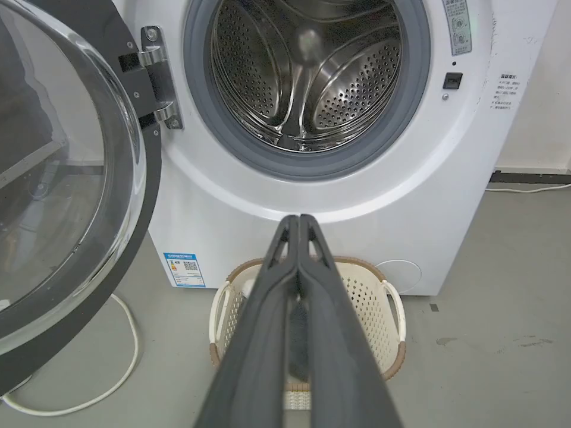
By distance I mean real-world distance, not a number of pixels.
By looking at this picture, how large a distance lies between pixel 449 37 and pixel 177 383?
704mm

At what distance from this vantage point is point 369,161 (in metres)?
0.460

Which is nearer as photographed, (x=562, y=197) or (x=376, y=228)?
(x=376, y=228)

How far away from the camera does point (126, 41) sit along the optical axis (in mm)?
341

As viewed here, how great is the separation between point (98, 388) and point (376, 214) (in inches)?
23.52

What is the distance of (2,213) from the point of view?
11.33 inches

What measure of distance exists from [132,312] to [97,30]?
57.4 cm

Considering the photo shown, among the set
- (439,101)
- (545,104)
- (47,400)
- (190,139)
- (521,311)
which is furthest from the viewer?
(545,104)

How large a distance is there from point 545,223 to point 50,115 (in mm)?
1176

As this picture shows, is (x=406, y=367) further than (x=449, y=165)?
Yes

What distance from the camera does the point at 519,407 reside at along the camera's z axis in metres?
0.467

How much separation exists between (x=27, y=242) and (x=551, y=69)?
4.078ft

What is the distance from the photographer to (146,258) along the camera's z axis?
0.804 metres

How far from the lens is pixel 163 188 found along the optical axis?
0.513 m

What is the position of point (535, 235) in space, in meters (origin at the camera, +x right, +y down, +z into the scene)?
(0.737, 0.064, 0.790)

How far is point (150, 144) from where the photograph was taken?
408mm

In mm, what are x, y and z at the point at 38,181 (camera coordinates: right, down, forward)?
(-258, -35, 312)

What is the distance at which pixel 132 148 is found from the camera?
294 mm

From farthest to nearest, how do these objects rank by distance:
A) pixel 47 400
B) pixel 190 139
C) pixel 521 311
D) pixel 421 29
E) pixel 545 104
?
pixel 545 104
pixel 521 311
pixel 47 400
pixel 190 139
pixel 421 29

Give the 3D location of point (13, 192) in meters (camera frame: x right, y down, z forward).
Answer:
(-0.267, -0.021, 0.293)

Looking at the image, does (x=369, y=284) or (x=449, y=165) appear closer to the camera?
(x=449, y=165)

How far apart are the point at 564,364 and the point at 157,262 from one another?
3.082 ft

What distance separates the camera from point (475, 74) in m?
0.360
